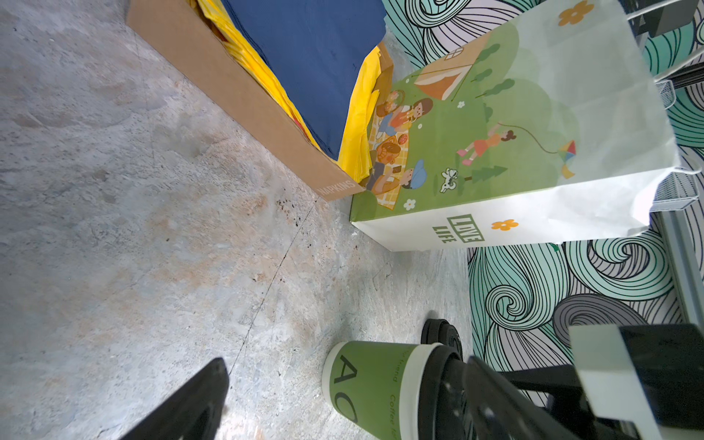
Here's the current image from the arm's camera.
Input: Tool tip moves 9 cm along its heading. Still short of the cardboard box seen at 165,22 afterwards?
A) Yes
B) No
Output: A
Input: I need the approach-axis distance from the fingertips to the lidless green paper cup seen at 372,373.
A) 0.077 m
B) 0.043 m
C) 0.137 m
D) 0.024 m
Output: A
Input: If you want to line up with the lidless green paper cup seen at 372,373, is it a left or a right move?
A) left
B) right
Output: B
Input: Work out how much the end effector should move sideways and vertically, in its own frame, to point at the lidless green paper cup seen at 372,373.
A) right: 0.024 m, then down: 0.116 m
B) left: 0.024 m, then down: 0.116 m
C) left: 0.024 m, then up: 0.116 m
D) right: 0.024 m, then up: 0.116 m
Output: A
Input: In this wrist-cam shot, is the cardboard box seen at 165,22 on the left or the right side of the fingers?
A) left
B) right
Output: A
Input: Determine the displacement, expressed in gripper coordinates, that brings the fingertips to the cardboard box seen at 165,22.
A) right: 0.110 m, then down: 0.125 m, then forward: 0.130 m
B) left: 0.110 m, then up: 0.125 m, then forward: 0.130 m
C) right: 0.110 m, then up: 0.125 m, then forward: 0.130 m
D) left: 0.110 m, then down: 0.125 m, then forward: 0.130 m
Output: B
